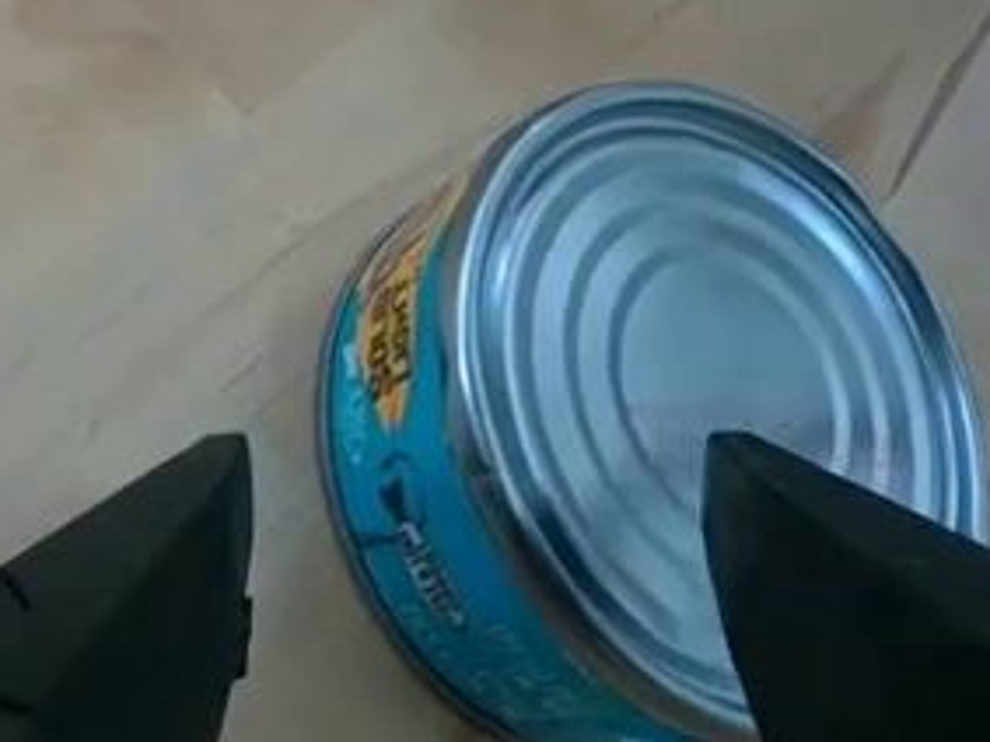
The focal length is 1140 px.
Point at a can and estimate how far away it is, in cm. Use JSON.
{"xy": [659, 477], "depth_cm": 12.3}
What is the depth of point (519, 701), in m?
0.125
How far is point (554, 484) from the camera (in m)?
0.115
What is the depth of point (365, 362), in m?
0.132
